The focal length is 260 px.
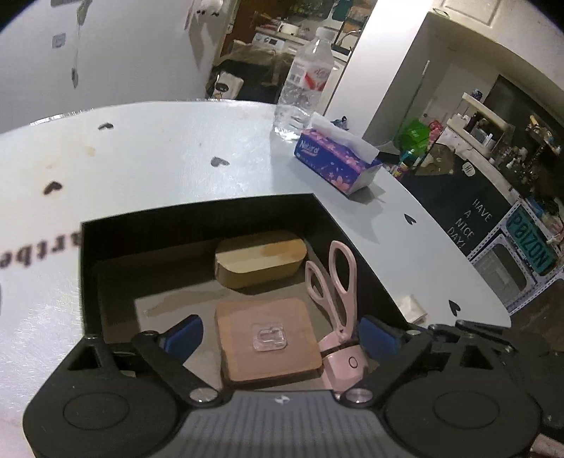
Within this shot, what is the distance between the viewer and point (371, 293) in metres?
0.199

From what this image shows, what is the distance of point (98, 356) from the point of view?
7.0 centimetres

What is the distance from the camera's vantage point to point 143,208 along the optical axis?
253 millimetres

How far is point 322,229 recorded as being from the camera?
0.767 feet

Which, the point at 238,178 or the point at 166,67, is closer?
the point at 238,178

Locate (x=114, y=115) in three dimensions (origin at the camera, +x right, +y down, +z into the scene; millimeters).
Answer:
(-307, -259, 358)

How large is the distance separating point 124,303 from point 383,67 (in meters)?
1.832

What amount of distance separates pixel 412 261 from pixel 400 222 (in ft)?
0.278

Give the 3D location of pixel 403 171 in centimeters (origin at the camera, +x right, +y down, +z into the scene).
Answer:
(77.6, -54.7, 149.0)

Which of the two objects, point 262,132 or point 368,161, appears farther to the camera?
point 262,132

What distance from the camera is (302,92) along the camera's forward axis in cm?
39.5

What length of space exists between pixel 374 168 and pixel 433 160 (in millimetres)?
1292

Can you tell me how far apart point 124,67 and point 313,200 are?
3.354 feet

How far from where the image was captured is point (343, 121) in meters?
1.650

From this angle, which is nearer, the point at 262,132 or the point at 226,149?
the point at 226,149

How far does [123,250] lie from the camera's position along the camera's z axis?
7.03 inches

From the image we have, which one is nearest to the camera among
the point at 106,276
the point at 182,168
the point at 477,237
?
the point at 106,276

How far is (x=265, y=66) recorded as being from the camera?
896 millimetres

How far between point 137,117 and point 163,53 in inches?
26.70

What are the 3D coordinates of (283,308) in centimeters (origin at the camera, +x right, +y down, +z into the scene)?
(0.1, 4.1, 21.1)

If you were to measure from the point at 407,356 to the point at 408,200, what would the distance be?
0.464 metres

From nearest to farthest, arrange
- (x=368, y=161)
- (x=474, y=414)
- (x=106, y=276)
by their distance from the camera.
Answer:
1. (x=474, y=414)
2. (x=106, y=276)
3. (x=368, y=161)

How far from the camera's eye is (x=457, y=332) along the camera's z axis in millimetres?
156
